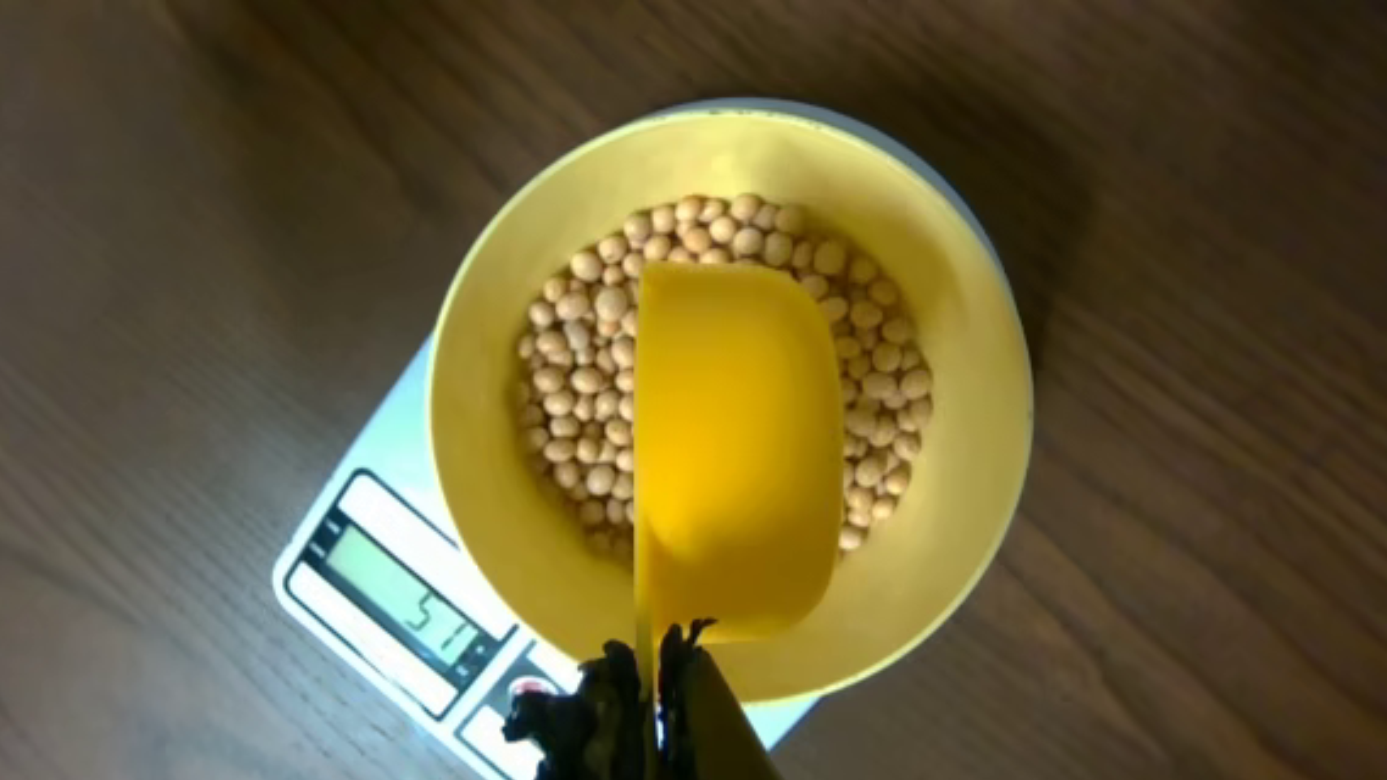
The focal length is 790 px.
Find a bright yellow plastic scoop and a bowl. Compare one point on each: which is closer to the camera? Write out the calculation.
Bright yellow plastic scoop: at (739, 442), depth: about 11.4 cm
Bowl: at (783, 149), depth: about 15.7 cm
Comparison: 11.4 < 15.7
Closer: bright yellow plastic scoop
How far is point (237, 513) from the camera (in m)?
0.27
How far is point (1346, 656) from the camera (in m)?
0.22
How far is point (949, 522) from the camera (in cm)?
16.5
